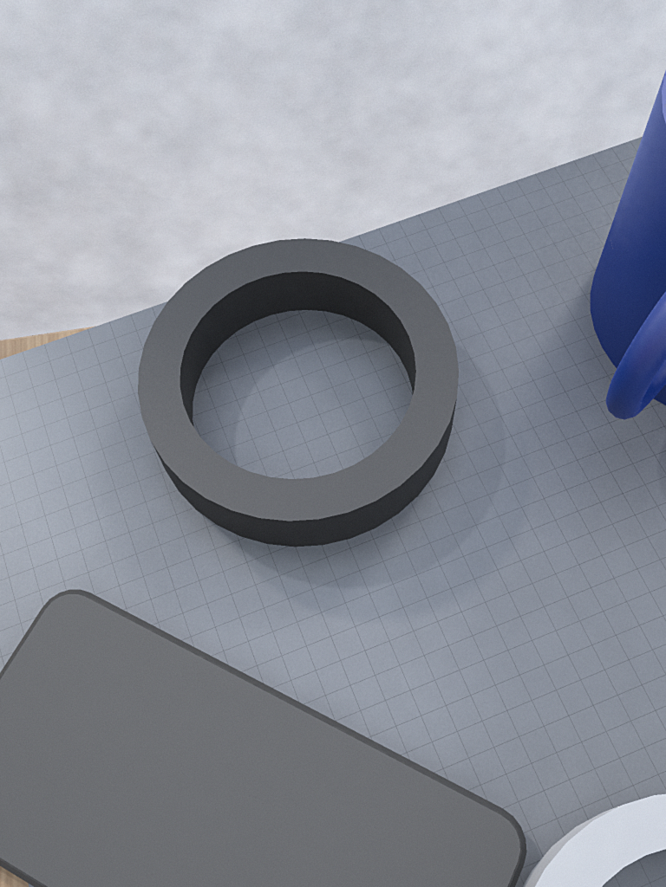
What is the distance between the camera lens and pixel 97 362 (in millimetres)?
348

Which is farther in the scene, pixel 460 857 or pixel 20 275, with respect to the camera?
pixel 20 275

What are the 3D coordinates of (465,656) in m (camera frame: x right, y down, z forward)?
(0.040, 0.065, 0.299)

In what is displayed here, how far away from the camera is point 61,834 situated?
0.901 ft

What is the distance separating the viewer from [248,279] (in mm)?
331

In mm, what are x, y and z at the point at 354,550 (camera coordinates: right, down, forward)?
(7, 34, 315)

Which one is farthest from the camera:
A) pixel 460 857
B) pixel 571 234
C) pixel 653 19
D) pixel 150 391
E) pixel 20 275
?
pixel 20 275

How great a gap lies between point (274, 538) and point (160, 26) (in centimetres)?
43.0

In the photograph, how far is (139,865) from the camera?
0.887ft

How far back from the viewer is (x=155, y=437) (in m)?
0.31

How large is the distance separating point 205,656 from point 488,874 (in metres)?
0.10

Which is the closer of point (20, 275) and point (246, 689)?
point (246, 689)

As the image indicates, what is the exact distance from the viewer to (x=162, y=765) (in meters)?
0.28

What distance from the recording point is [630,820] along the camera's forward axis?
25.6 cm

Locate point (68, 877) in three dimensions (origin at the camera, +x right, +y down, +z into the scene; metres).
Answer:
(-0.073, 0.119, 0.270)

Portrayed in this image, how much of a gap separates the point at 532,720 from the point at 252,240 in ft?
1.98

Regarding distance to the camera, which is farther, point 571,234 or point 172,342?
point 571,234

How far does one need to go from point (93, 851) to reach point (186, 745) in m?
0.04

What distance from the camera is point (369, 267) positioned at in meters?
0.33

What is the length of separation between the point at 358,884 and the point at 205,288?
7.47 inches

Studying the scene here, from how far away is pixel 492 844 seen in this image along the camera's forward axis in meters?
0.27

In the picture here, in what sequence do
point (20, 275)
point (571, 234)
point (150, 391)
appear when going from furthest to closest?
1. point (20, 275)
2. point (571, 234)
3. point (150, 391)
